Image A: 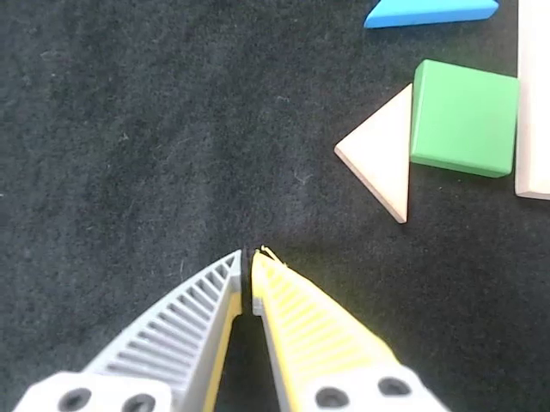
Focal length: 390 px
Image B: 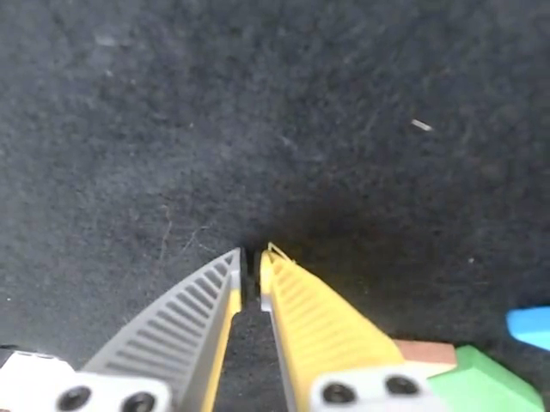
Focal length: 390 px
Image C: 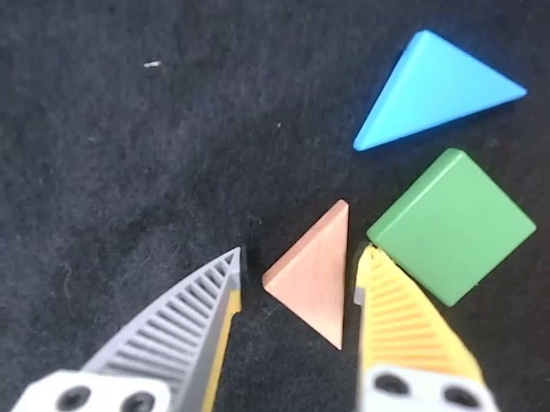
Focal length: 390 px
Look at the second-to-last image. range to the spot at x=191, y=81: 0.075 m
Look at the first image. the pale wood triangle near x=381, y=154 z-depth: 0.138 m
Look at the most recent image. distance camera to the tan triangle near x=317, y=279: 0.120 m
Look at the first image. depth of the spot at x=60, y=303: 0.135 m
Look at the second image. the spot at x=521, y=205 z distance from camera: 0.080 m
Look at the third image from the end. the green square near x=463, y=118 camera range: 0.136 m
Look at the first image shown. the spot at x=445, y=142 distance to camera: 0.135 m
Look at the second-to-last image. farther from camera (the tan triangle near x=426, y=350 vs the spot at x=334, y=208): The tan triangle near x=426, y=350
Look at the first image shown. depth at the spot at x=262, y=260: 0.123 m
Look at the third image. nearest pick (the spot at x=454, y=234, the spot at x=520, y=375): The spot at x=454, y=234
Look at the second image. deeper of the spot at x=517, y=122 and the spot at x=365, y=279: The spot at x=365, y=279
